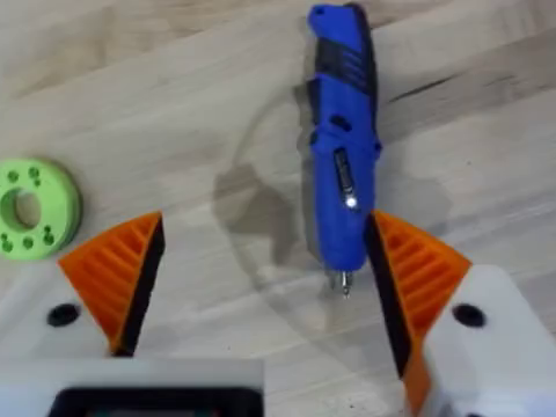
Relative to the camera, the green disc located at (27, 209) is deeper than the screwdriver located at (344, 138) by 52 millimeters.
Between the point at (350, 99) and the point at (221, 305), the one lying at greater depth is the point at (221, 305).
